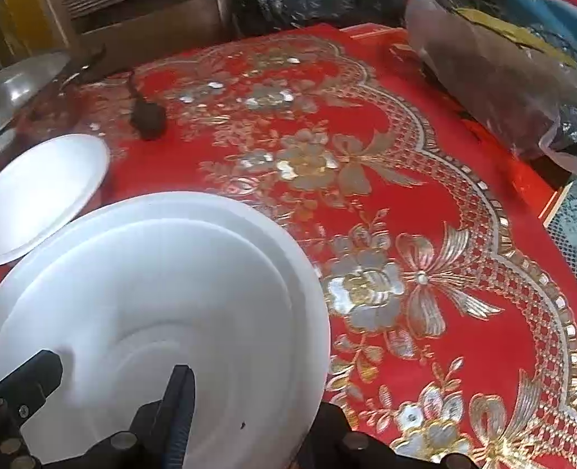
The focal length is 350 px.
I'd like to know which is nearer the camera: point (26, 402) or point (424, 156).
Closer: point (26, 402)
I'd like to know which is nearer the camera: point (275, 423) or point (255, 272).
Closer: point (275, 423)
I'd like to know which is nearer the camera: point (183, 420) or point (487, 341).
Closer: point (183, 420)
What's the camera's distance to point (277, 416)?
I'd estimate 8.9 centimeters.
